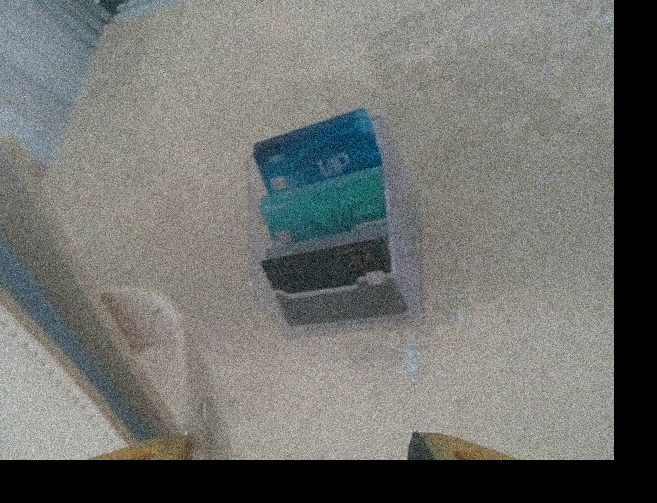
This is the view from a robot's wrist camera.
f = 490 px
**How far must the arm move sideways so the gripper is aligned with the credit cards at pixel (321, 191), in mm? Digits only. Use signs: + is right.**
+10

